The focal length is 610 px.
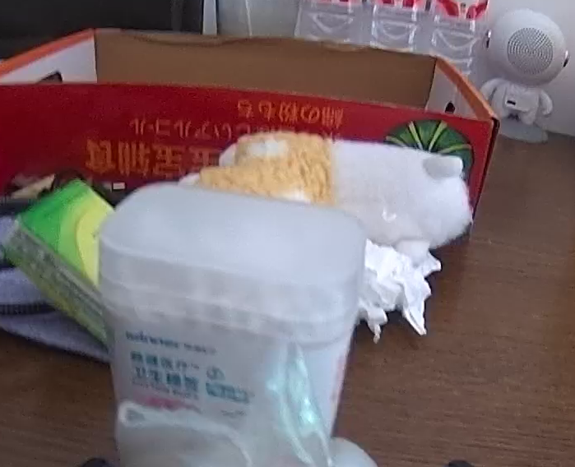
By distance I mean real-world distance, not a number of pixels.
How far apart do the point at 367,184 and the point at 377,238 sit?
2.5 cm

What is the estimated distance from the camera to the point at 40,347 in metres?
0.232

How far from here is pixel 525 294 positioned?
30.3 centimetres

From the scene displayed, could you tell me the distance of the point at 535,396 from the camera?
22.8 centimetres

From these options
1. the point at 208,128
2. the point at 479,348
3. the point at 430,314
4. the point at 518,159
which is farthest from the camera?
the point at 518,159

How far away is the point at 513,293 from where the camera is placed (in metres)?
0.302

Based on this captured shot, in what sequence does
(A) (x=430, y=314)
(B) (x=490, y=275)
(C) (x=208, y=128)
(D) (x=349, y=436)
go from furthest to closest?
(C) (x=208, y=128), (B) (x=490, y=275), (A) (x=430, y=314), (D) (x=349, y=436)

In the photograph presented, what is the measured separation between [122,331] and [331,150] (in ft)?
0.559

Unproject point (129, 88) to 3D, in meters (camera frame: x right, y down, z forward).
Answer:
(-0.090, -0.086, 0.340)

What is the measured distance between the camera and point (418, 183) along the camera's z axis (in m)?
0.271

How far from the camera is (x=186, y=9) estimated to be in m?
0.589

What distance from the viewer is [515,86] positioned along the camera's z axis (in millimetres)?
590

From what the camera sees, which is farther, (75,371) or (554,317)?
(554,317)

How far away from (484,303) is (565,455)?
10.3cm

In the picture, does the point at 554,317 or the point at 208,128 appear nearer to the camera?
the point at 554,317

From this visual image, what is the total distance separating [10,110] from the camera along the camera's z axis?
353 mm

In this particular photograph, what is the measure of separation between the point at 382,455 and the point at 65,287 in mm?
128

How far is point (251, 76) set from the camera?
554mm

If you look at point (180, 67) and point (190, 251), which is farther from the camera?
point (180, 67)

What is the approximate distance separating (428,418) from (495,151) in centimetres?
37.4

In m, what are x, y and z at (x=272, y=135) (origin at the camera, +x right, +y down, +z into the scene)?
(-0.007, -0.048, 0.298)

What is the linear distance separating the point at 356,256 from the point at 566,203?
0.354 metres

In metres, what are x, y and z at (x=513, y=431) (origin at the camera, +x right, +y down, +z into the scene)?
(0.085, 0.072, 0.209)
